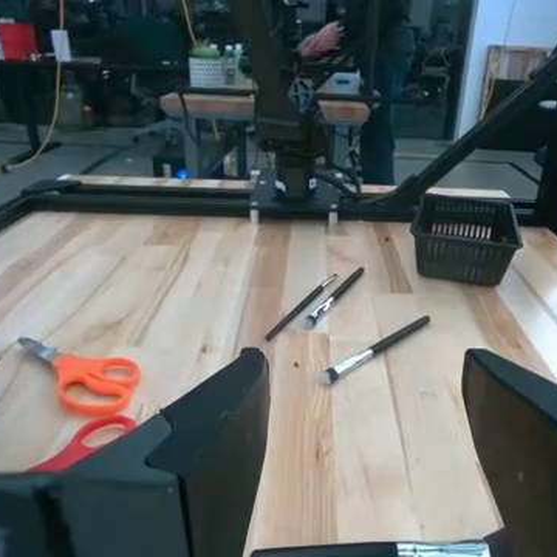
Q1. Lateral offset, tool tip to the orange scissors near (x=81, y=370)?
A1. Left 195 mm.

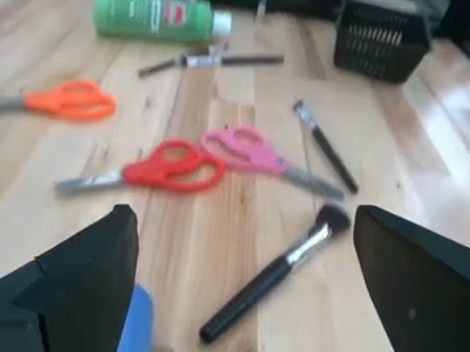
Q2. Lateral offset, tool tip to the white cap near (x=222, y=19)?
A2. Left 3 mm.

